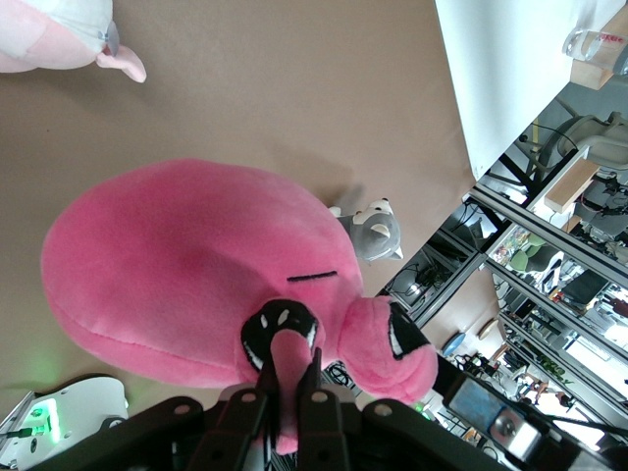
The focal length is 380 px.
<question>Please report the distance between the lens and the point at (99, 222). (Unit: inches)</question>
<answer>The distance between the lens and the point at (99, 222) is 7.1 inches.</answer>
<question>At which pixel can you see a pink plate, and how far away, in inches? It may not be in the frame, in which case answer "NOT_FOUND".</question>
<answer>NOT_FOUND</answer>
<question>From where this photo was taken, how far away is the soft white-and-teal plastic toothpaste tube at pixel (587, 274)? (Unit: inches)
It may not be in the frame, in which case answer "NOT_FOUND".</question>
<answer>NOT_FOUND</answer>
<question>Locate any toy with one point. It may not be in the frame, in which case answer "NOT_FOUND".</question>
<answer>(176, 276)</answer>
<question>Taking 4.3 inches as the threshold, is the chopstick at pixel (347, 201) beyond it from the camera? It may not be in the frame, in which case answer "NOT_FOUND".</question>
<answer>NOT_FOUND</answer>
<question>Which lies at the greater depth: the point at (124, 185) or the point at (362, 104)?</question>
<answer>Seen from the camera, of the point at (124, 185) and the point at (362, 104) the further one is the point at (362, 104).</answer>
